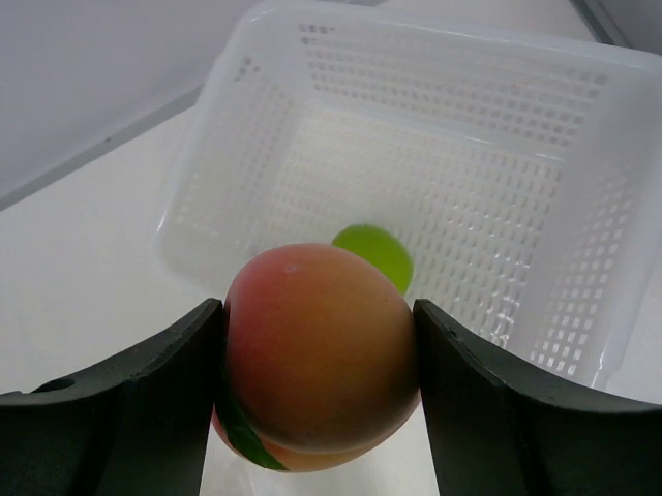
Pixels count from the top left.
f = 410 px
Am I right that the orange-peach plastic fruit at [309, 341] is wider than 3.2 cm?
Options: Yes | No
Yes
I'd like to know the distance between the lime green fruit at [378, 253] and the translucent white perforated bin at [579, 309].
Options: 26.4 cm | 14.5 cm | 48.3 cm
14.5 cm
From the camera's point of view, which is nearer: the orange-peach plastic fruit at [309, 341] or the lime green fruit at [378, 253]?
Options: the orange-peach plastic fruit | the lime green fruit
the orange-peach plastic fruit
